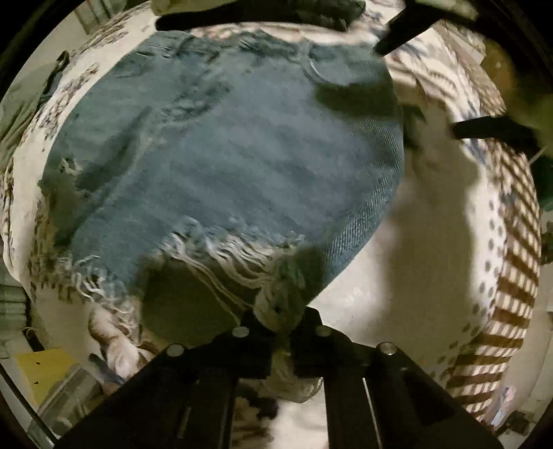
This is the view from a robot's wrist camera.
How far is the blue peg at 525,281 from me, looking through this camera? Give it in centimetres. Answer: I can't answer that: there isn't a blue peg in the photo.
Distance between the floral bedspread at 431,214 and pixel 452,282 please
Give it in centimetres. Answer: The estimated distance from pixel 452,282 to the floral bedspread at 431,214 is 5.9 cm.
